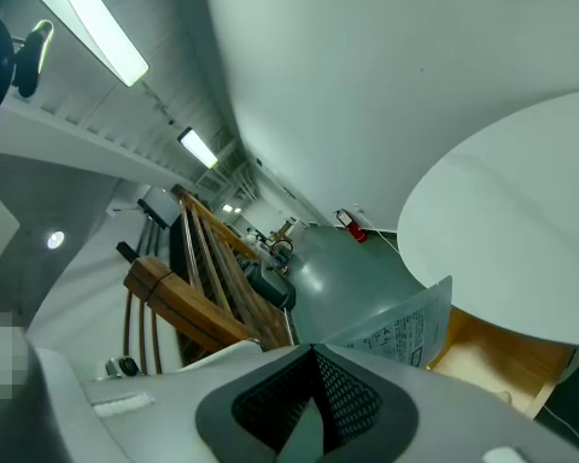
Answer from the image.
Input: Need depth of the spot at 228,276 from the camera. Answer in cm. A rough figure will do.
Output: approx. 146 cm
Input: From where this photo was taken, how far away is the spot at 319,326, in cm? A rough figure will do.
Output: approx. 154 cm
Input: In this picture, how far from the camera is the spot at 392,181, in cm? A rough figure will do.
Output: approx. 96 cm
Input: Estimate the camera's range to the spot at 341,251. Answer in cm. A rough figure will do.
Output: approx. 223 cm
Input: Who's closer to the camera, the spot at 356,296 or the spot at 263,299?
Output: the spot at 356,296
